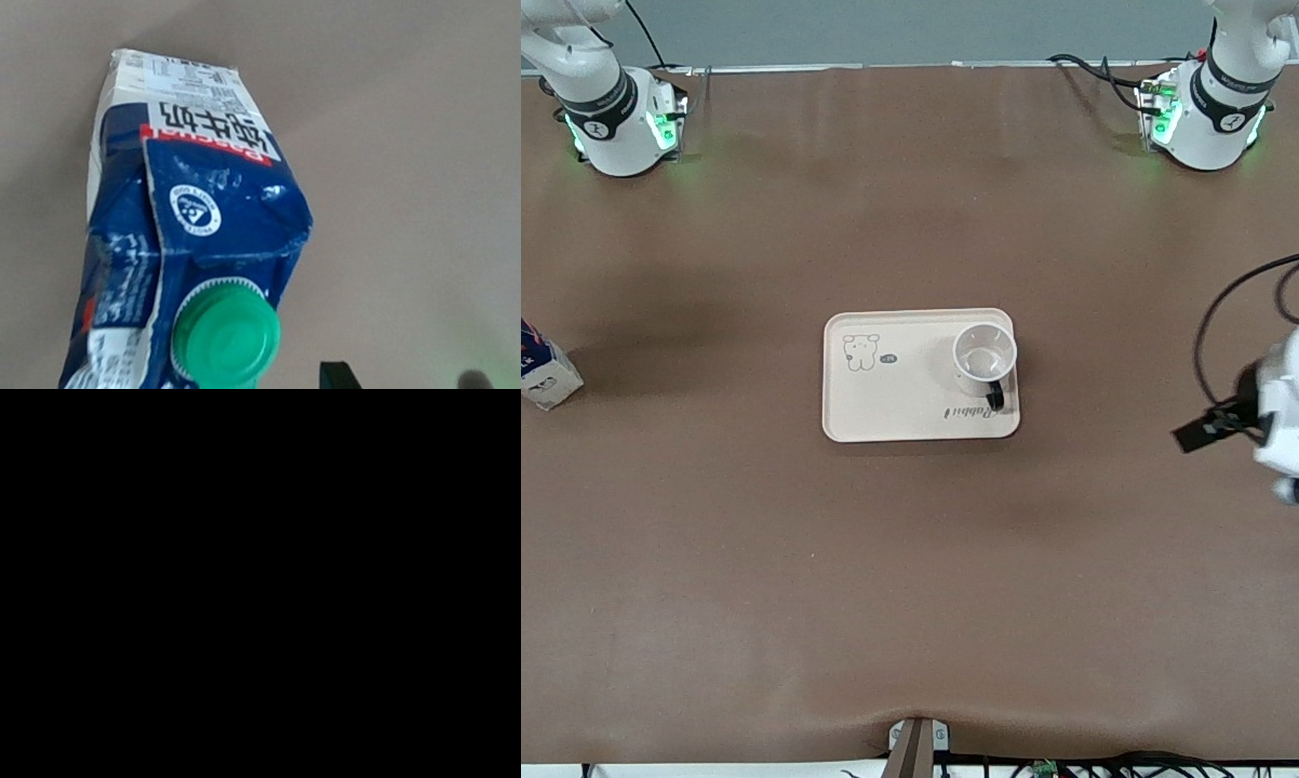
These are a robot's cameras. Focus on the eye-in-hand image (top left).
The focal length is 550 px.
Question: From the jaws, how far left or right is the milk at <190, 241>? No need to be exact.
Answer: Right 10 millimeters

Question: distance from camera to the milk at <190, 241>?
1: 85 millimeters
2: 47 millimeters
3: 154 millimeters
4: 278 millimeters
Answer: 3

